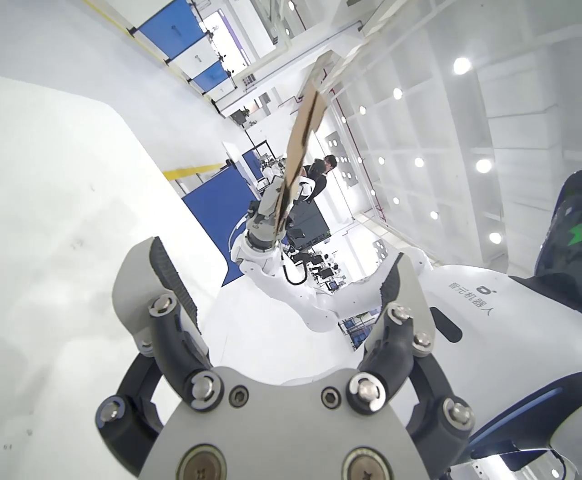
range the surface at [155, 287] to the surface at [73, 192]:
1.4 feet
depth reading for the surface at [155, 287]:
0.3 feet
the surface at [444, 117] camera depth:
14.5 feet
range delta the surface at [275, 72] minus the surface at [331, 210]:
-5.0 feet
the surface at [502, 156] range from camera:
12.6 feet
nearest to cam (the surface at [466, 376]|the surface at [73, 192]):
The surface at [466, 376]
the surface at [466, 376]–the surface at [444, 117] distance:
19.7 feet
